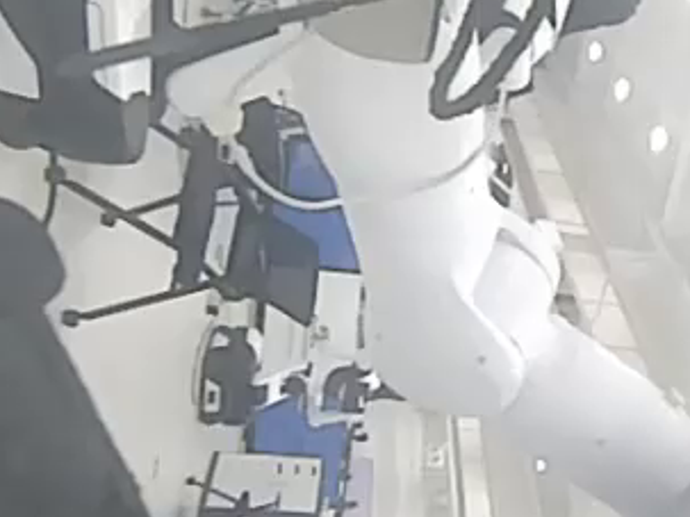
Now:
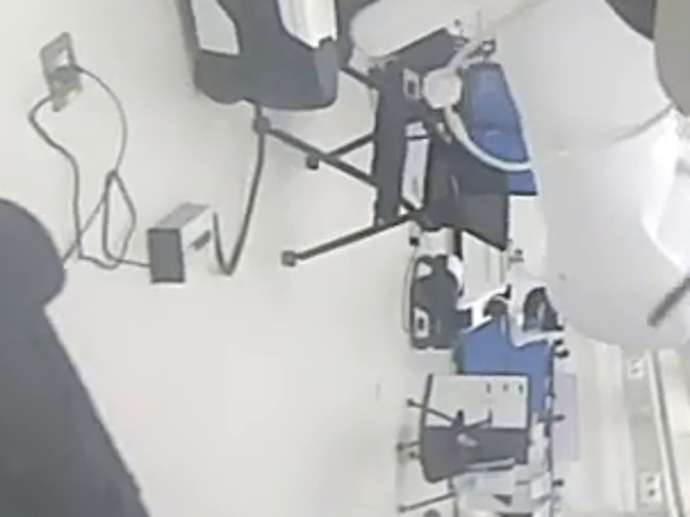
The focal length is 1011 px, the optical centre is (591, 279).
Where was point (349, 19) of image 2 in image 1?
[165, 75]
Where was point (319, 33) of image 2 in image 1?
[131, 86]
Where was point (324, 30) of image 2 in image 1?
[136, 84]
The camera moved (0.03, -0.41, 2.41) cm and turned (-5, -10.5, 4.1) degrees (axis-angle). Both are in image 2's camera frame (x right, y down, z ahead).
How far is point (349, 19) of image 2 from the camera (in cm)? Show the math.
Match in image 1: (165, 75)
Lens distortion: small
Corrected for the turn = (165, 75) rotated by (5, 10.5, -4.1) degrees = (348, 20)
Parallax in x = 348 - 349 = -1 px, too small to triangulate
Depth ~ 268.5 cm
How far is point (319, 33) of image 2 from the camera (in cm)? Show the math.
Match in image 1: (131, 86)
Lens distortion: small
Corrected for the turn = (131, 86) rotated by (5, 10.5, -4.1) degrees = (319, 34)
Parallax in y = 34 - 33 = 1 px, too small to triangulate
Depth ~ 248.4 cm
